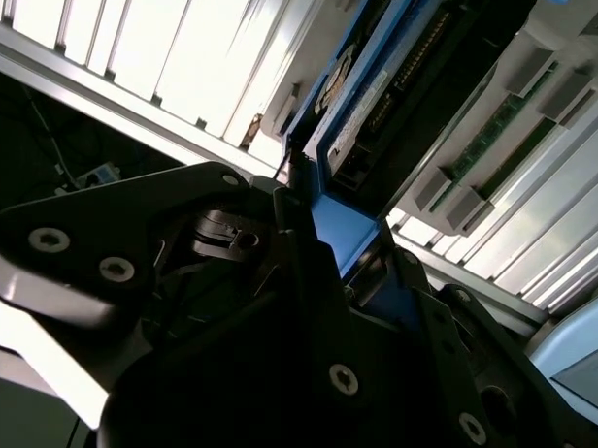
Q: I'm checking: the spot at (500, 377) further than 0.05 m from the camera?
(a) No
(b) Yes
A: b
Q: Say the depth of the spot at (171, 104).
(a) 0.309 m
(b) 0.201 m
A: a
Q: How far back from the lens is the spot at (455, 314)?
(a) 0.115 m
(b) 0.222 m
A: a
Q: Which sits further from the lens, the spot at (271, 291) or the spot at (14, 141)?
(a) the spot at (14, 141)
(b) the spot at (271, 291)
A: a
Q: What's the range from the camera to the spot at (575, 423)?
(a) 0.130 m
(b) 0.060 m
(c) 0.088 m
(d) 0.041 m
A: c
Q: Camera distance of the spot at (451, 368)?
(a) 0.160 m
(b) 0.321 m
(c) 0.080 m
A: c
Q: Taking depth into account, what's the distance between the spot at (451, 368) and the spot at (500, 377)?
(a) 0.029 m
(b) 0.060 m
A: a
